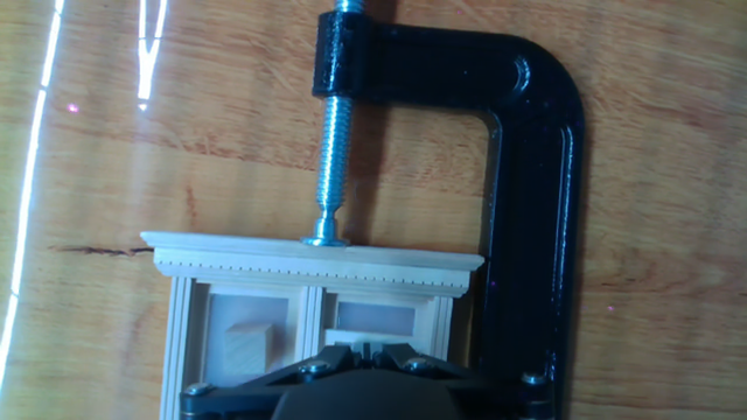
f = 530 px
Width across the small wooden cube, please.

2.2 centimetres.

